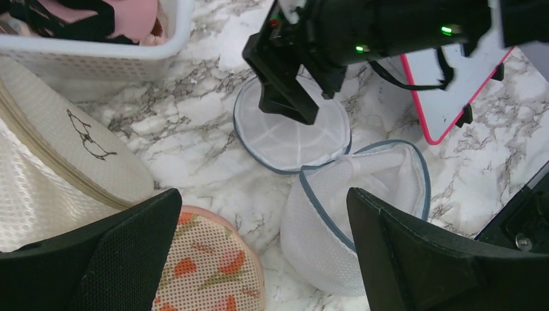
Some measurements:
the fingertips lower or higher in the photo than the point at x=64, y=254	higher
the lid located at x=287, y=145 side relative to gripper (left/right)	right
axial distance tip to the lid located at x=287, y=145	15.8 cm
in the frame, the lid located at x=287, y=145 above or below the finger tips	above
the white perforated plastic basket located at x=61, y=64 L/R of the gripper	left
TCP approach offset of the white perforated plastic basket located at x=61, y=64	18.3 cm
